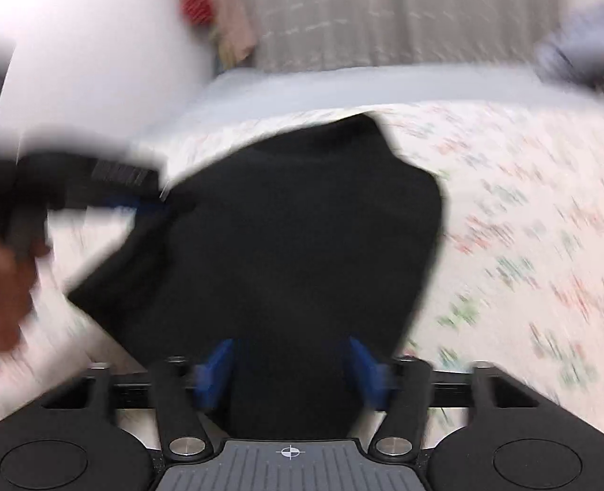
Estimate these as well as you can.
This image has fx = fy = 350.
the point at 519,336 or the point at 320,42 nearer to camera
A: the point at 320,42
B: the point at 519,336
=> B
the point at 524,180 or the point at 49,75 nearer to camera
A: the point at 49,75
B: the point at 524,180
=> B
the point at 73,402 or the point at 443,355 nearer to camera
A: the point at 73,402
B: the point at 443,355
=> A
